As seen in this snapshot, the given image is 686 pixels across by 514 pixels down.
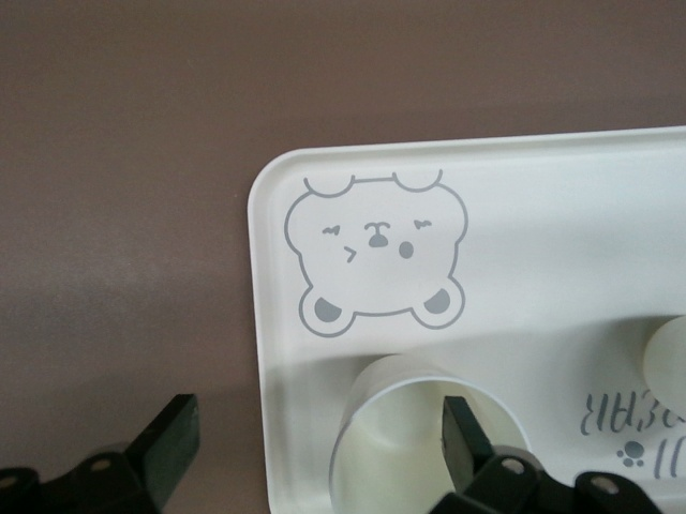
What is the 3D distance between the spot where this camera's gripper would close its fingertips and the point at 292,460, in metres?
0.087

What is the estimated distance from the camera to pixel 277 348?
0.234m

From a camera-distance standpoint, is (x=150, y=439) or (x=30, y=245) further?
(x=30, y=245)

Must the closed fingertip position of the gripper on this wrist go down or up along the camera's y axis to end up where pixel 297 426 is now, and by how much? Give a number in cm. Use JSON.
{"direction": "down", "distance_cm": 3.1}

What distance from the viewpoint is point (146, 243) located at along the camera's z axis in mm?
236

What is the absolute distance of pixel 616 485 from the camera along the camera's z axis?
0.093 meters

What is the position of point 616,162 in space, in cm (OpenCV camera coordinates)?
(15.7, -5.8, 23.9)

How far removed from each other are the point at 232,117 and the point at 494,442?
0.220 metres

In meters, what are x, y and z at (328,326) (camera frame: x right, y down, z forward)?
(-0.010, 0.036, 0.235)

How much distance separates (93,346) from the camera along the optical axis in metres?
0.235

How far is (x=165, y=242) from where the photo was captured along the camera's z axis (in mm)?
236

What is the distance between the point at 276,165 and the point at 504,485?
0.590 ft

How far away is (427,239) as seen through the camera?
23.7 cm

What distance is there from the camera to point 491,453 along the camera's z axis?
114 mm

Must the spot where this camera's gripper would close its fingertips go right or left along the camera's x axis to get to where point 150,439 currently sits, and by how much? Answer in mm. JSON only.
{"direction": "left", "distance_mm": 46}

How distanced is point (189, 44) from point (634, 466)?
354 millimetres

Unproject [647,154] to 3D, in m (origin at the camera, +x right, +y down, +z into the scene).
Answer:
(0.176, -0.062, 0.240)

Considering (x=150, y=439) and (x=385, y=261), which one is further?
(x=385, y=261)

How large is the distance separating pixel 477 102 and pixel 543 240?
89mm

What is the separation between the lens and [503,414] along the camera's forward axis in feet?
0.633

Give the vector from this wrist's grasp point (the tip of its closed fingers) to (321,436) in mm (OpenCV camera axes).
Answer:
(-4, 36, 69)

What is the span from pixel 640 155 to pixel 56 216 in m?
0.339

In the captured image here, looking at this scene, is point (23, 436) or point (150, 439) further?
point (23, 436)

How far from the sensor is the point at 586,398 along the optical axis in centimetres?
23.8

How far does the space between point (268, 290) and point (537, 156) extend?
17.2 cm
